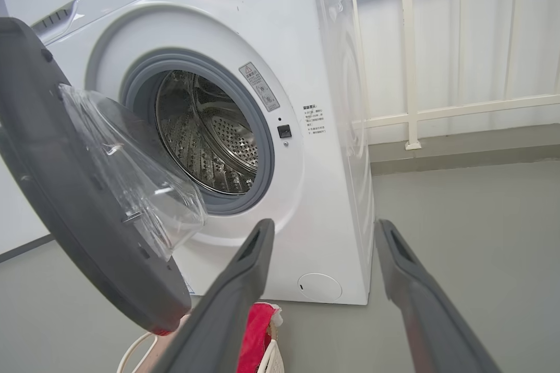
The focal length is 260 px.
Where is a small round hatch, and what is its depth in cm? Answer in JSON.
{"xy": [319, 287], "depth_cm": 56.6}
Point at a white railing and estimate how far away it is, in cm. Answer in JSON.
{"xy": [452, 108], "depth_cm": 107.2}
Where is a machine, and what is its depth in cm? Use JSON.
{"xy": [321, 154], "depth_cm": 41.3}
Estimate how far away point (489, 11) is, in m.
0.923
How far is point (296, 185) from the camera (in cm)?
47.1
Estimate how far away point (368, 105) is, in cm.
113.8
